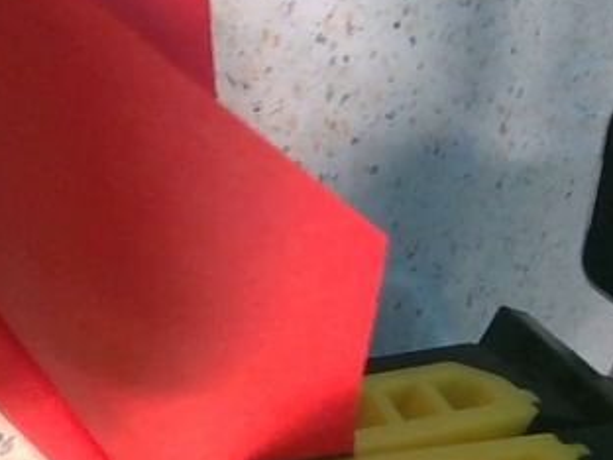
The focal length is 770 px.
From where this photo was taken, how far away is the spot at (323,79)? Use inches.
Roughly 6.0 in from the viewpoint.
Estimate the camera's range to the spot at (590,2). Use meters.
0.277 m from the camera.
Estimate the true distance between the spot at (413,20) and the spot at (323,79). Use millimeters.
Straight line: 37 mm.
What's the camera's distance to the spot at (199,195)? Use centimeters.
Around 10.3 cm.
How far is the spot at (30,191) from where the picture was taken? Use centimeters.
Estimated at 9.6 cm.
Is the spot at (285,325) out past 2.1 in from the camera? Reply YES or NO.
YES.
